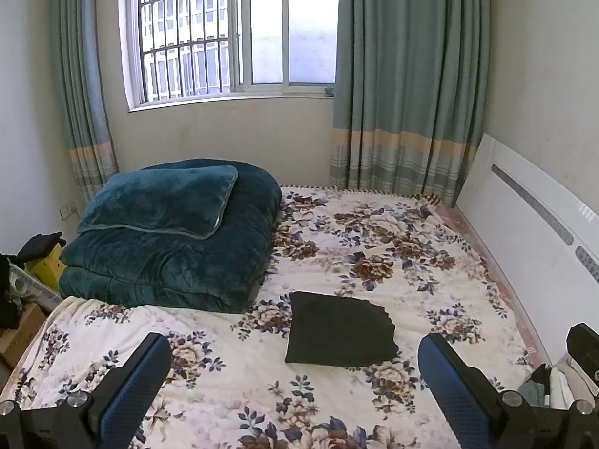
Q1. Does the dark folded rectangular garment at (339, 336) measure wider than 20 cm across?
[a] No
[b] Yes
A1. b

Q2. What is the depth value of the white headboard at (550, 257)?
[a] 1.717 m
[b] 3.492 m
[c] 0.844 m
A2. c

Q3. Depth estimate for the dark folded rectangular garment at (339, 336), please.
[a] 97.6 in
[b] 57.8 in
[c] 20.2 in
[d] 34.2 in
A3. d

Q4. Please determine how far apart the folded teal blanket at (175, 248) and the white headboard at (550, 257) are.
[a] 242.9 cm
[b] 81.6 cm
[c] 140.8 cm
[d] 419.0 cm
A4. c

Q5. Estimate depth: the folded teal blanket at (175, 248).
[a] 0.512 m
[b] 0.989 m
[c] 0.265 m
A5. b

